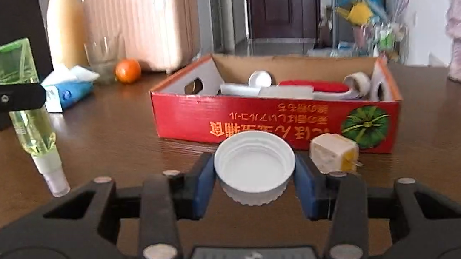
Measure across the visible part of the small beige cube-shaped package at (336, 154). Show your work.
True size ~ 5.3 cm
Edge pixels: (309, 153), (358, 155)
Size in pixels = sqrt((358 - 309)**2 + (155 - 153)**2) = 49 px
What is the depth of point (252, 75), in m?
0.596
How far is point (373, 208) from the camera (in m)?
0.088
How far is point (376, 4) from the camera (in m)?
2.422
